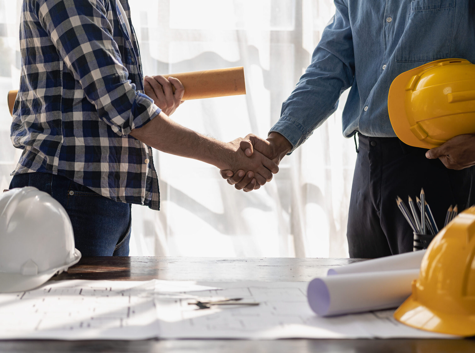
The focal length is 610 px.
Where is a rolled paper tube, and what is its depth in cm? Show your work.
Pixel: (194, 85)
Opposite edges: (8, 100), (243, 79)
Size in the image = √((243 - 8)² + (100 - 79)²) = 236 px
Actual size ≈ 70.3 cm
Depth = focal length · actual size / size in the image = 610 · 70.3 / 236 = 181.7 cm
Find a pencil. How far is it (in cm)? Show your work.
Pixel: (422, 211)
Opposite edges: (422, 188), (423, 233)
Size in the image = √((423 - 422)² + (233 - 188)²) = 45 px
Actual size ≈ 8.7 cm
Depth = focal length · actual size / size in the image = 610 · 8.7 / 45 = 117.9 cm
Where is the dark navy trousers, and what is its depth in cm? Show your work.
Pixel: (86, 214)
Opposite edges: (24, 173), (127, 245)
Size in the image = √((127 - 24)² + (245 - 173)²) = 126 px
Actual size ≈ 32.4 cm
Depth = focal length · actual size / size in the image = 610 · 32.4 / 126 = 156.9 cm
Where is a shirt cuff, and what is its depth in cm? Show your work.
Pixel: (141, 112)
Opposite edges: (126, 134), (151, 98)
Size in the image = √((151 - 126)² + (134 - 98)²) = 44 px
Actual size ≈ 11.3 cm
Depth = focal length · actual size / size in the image = 610 · 11.3 / 44 = 156.7 cm
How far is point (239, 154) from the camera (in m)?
1.914
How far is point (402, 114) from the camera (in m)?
1.483
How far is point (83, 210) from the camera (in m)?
1.549
